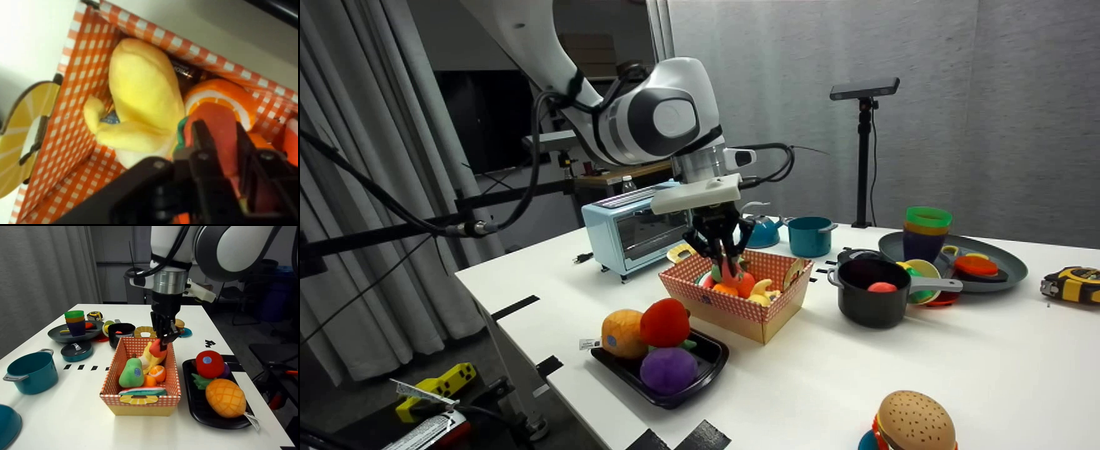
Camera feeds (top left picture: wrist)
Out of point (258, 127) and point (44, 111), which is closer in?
point (44, 111)
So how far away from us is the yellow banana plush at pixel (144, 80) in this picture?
202 millimetres
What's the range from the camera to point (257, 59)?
264 millimetres
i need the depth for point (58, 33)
277 millimetres
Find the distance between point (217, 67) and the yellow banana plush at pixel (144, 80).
47 millimetres
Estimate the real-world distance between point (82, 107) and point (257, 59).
150 millimetres
